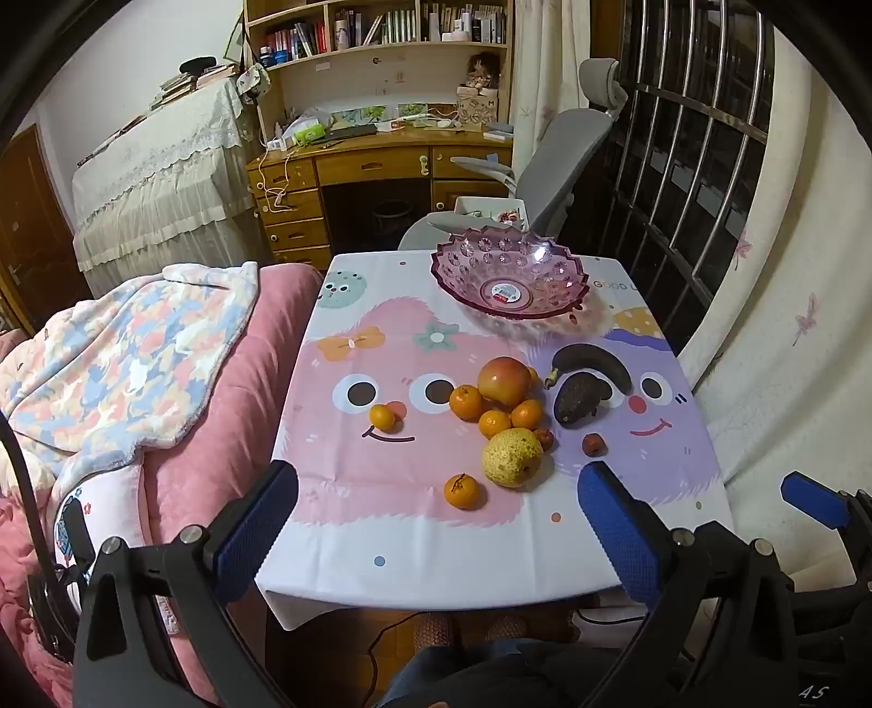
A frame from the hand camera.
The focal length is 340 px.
please estimate depth for the blackened banana
Reply in plain English.
The depth is 47.2 cm.

Exceeds 3 cm in width: the red apple?
Yes.

Is the dark avocado nearer the camera than the desk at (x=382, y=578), or is it the reverse? Reply in plain English.
The desk, I think.

Which of the two, the bed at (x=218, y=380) or the yellow pear, is further from the camera? Reply in plain English.
Probably the bed.

